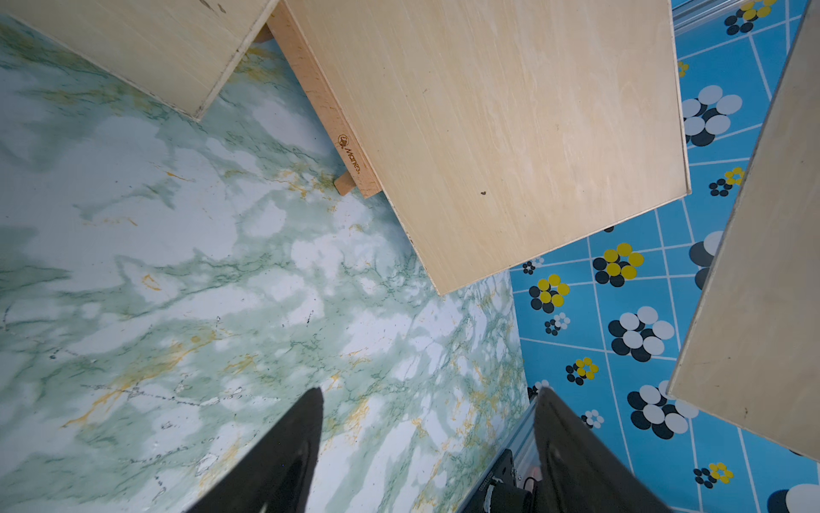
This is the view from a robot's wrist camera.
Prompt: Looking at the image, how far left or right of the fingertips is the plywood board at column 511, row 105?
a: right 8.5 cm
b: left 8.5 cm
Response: a: right 8.5 cm

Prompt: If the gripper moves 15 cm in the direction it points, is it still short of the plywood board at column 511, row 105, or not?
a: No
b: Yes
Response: b: Yes

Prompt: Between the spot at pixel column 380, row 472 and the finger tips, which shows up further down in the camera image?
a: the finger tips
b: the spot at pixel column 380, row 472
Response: b: the spot at pixel column 380, row 472

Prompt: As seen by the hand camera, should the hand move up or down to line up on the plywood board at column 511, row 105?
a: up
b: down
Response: a: up

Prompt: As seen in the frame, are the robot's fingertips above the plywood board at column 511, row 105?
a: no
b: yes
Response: a: no

